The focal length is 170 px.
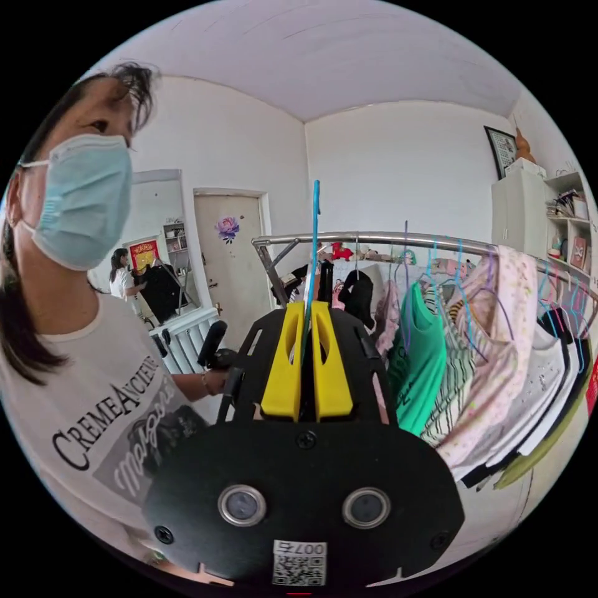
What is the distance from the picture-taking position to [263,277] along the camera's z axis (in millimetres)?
2610

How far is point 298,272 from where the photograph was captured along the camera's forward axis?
9.179 feet
